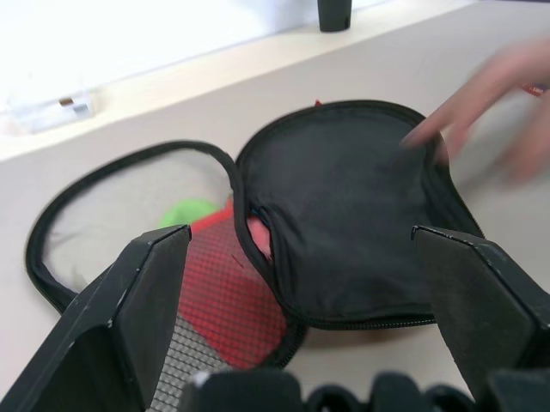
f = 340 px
> Tell me how far into the scene the point at (497,362) sits, measured from the camera.
A) 3 inches
B) 1 inch
A
> Is the camera more than 4 inches away from the point at (297,314)?
A) No
B) Yes
B
> the point at (473,372) vs the point at (296,211), which is further away
A) the point at (296,211)
B) the point at (473,372)
A
